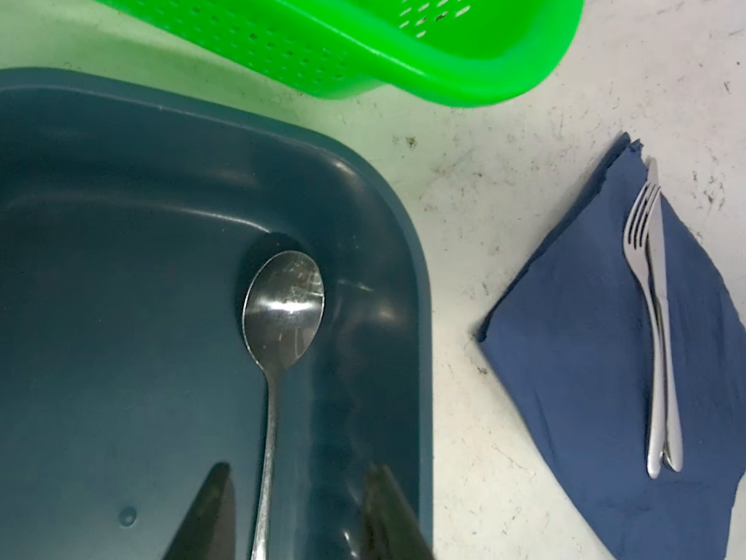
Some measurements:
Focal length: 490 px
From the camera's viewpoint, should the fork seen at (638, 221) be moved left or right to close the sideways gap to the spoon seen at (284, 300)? left
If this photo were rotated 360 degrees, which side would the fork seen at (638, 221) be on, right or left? right
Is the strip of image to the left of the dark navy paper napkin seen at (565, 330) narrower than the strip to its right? no
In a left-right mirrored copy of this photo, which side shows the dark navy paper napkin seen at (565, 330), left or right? left
